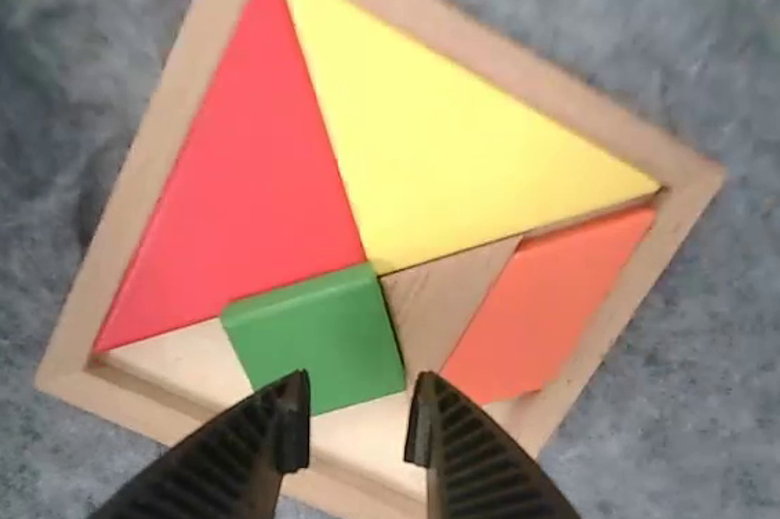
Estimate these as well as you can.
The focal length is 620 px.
Measured in 3D, the distance from the green square located at (311, 341) to the wooden tray located at (134, 193) is 2 inches.
The estimated depth of the wooden tray from the camera is 6 inches.
